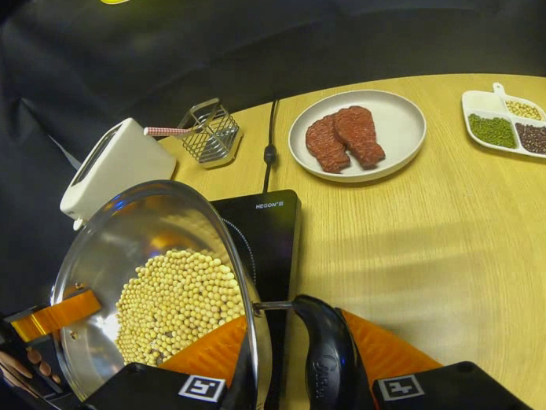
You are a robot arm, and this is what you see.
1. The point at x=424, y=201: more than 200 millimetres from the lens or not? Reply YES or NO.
YES
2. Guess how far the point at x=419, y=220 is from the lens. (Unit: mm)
About 250 millimetres from the camera.
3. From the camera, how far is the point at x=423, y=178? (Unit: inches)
Estimated at 10.9 inches.
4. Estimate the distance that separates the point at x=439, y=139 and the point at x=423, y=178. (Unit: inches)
3.4 inches
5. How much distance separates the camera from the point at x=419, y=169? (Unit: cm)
I'd estimate 28.6 centimetres.
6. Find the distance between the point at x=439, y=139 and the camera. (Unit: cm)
Depth: 29.5 centimetres.
